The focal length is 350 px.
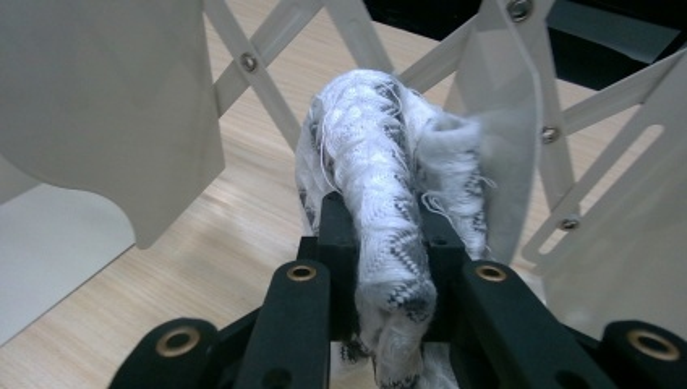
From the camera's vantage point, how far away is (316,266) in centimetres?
7.2

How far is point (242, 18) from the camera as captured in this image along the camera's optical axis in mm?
460

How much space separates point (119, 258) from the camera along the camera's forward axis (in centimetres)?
20.4

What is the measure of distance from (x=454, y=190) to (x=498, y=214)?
18mm

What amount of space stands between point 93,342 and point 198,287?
0.05 meters

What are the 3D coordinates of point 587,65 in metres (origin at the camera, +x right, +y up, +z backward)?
(0.738, 0.388, -1.055)

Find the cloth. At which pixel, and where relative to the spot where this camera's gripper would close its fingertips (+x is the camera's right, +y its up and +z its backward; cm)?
[381,177], offset (0.0, 1.0, 3.1)

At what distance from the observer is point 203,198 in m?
0.24

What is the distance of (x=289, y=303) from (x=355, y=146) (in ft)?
0.14

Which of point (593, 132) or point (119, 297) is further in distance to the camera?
point (593, 132)

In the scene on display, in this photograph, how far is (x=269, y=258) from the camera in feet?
0.71

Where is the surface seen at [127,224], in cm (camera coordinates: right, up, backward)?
(-13.6, -1.9, -22.0)

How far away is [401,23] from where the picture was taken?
2.07 m

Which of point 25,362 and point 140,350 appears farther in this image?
point 25,362

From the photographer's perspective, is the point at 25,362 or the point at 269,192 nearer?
the point at 25,362

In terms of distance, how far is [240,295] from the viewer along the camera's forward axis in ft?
0.65

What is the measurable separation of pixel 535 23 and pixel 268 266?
181 millimetres

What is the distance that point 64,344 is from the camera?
16.9 cm
